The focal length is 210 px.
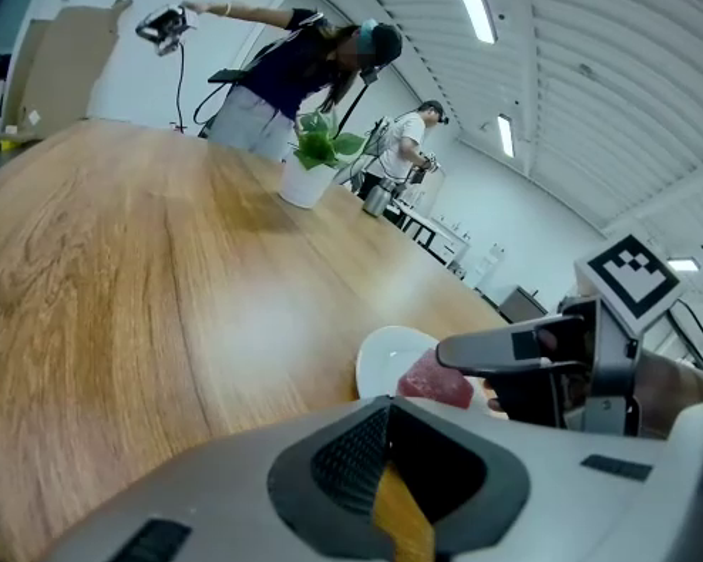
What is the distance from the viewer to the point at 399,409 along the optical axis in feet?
0.289

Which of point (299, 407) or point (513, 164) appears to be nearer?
point (299, 407)

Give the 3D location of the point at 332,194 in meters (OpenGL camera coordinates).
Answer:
(-0.069, 0.292, -0.703)

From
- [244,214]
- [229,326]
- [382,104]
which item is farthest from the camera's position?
[382,104]

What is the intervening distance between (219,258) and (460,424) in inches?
9.10

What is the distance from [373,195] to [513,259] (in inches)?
163.07

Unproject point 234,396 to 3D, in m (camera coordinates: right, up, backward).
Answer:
(-0.074, -0.069, -0.116)

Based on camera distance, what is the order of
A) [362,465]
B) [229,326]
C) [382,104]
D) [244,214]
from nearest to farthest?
[362,465] < [229,326] < [244,214] < [382,104]

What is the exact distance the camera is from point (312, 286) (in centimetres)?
24.0

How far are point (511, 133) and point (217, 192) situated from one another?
378.3 cm

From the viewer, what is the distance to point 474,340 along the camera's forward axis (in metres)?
0.143

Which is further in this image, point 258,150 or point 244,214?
point 258,150

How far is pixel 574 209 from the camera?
271.9cm

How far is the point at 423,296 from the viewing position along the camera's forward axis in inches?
14.66

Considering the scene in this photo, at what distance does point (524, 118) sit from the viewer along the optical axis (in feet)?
6.391

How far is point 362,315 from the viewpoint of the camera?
0.241m

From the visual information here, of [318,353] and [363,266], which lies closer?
[318,353]

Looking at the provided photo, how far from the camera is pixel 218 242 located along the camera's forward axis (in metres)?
0.217

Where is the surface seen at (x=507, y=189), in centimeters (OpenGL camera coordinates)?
(317.5, 198.2, -356.3)

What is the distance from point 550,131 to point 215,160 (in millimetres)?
3878

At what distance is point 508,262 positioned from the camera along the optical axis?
3529 mm

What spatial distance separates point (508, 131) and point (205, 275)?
382.5cm

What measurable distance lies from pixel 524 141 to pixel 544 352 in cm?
430.6
